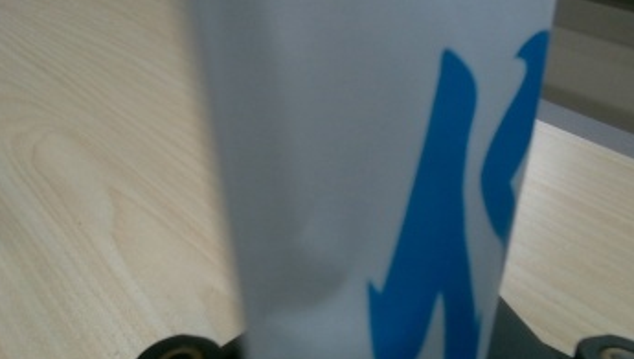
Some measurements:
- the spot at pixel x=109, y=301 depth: 15.6 cm.
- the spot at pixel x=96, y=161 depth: 22.7 cm.
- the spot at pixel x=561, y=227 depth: 24.0 cm.
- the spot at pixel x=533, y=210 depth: 25.0 cm.
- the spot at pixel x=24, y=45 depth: 33.9 cm.
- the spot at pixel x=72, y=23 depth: 39.6 cm.
